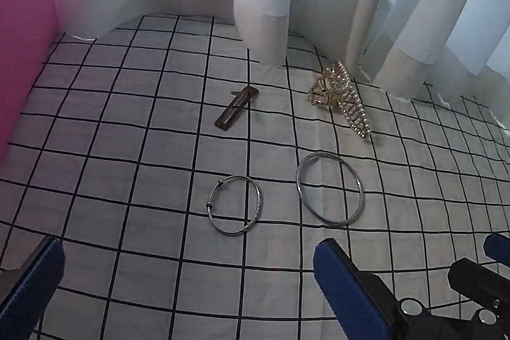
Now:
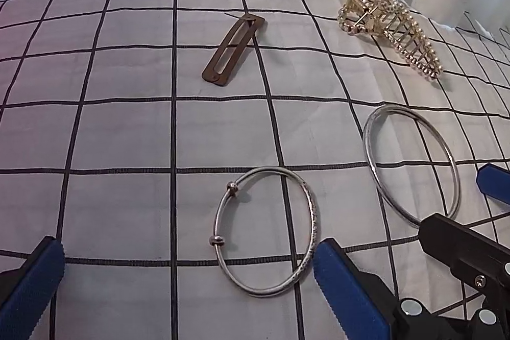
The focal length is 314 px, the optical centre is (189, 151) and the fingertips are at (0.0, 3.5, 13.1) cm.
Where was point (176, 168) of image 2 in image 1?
[194, 169]
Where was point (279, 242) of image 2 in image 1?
[240, 211]
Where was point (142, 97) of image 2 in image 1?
[181, 130]
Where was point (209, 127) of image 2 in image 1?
[214, 151]
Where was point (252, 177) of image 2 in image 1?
[231, 179]
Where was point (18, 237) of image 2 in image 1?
[108, 193]
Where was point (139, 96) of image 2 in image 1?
[179, 129]
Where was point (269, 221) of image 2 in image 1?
[236, 201]
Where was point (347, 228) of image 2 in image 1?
[277, 213]
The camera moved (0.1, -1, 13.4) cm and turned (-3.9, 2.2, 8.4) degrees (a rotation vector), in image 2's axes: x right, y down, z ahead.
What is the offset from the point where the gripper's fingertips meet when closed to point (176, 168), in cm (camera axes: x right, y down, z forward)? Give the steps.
Same point in image 1: (194, 169)
Lens distortion: small
With the camera's turn undone = (194, 169) rotated by (3.9, -2.2, -8.4) degrees = (183, 148)
Parallax in y = 148 - 168 = -20 px
Pixels from centre = 148 - 151 = -3 px
Depth = (focal length × move down - pixels from centre × move ahead) / parallax = (314 × (-1) - (-3) × 13.4) / (-20) = (-314 - (-40.2)) / (-20) = -273.8 / (-20) = 13.7 cm
Right of the camera = (x - centre x) × depth / focal length = (176 - 189) × 13.7 / 314 = -0.6 cm
Down from the camera = (y - centre y) × depth / focal length = (168 - 151) × 13.7 / 314 = 0.7 cm
Offset = (right, down, depth) - fingertips = (-0.6, 0.7, 13.7) - (0.0, 3.5, 13.1) = (-0.6, -2.8, 0.6) cm
Between the fingers? no
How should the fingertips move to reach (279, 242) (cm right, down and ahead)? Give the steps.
Same point in image 1: (240, 211)
Lens distortion: small
With the camera's turn undone = (240, 211) rotated by (3.9, -2.2, -8.4) degrees = (234, 182)
Parallax in y = 182 - 242 = -60 px
Pixels from centre = 182 - 151 = 31 px
Depth = (focal length × move down - pixels from centre × move ahead) / parallax = (314 × (-1) - 31 × 13.4) / (-60) = (-314 - 415.4) / (-60) = -729.4 / (-60) = 12.2 cm
Right of the camera ≈ 3.7 cm
Down from the camera ≈ 3.7 cm
Offset = (right, down, depth) - fingertips = (3.7, 3.7, 12.2) - (0.0, 3.5, 13.1) = (3.7, 0.2, -0.9) cm
Between the fingers? maybe
